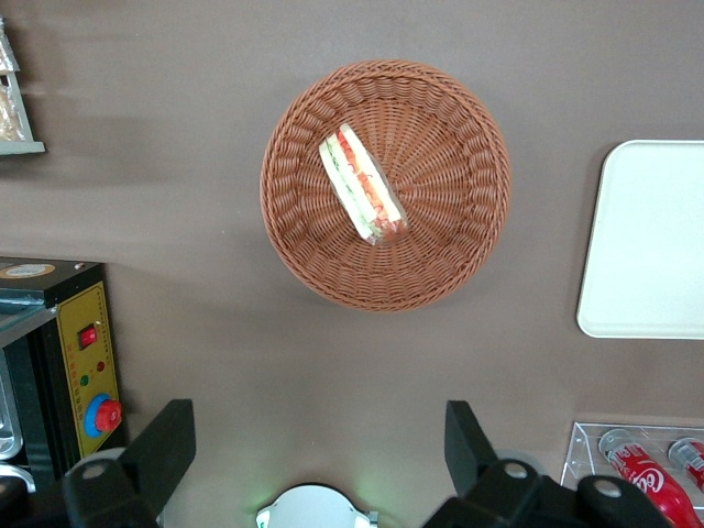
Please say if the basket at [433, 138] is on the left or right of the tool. right
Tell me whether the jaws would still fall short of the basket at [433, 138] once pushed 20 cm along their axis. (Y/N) Y
